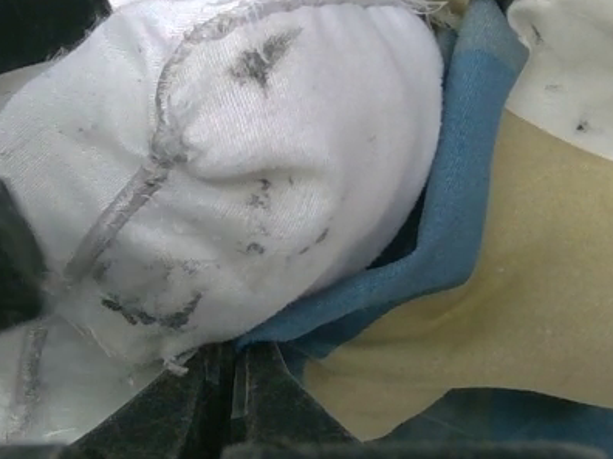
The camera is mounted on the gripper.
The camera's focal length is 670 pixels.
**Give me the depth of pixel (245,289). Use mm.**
about 106 mm

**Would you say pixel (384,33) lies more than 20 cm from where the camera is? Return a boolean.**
false

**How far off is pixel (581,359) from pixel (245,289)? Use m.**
about 0.09 m

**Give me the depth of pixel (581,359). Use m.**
about 0.15 m

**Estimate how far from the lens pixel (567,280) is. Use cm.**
about 15 cm

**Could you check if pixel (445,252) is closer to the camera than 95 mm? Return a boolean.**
false

